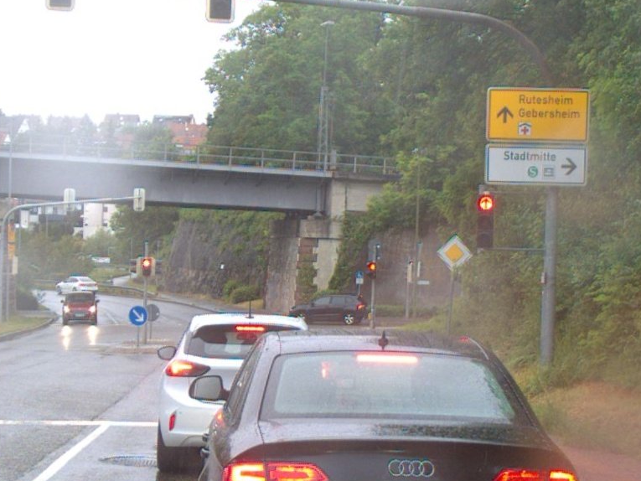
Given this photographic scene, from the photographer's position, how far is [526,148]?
845 inches

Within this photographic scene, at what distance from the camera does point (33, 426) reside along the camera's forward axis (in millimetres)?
16957

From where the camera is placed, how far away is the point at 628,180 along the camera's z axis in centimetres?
2189

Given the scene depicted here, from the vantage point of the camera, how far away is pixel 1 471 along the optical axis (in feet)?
39.5

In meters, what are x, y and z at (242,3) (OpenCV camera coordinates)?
(-1.21, -3.47, 20.97)

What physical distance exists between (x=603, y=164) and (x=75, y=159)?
182 ft

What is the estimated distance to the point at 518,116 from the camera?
21456 millimetres

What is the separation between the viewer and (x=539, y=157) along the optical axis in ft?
70.4

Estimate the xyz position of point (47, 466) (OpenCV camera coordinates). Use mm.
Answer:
(-2560, 2013, 12524)

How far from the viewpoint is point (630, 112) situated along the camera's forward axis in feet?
81.1

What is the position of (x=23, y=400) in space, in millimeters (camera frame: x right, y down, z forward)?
(-4739, 2427, 21331)

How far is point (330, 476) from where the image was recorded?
5.47m

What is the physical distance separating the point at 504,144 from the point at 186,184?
195ft

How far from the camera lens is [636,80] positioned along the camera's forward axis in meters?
24.0
